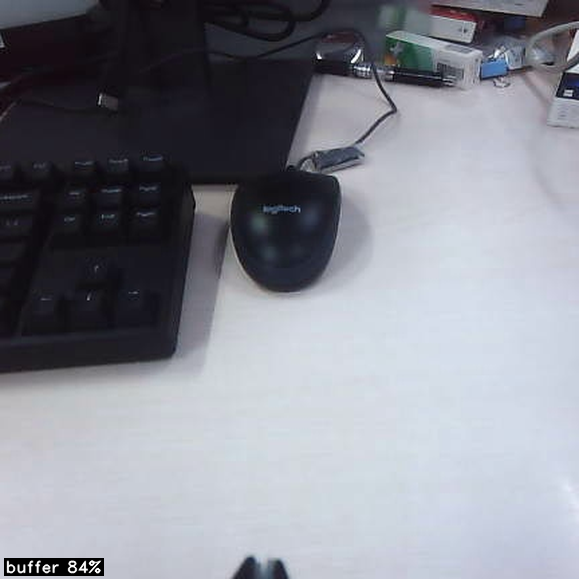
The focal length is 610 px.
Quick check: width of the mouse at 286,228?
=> I'd say 5.8 centimetres.
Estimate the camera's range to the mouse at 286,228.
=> About 31.3 centimetres from the camera.
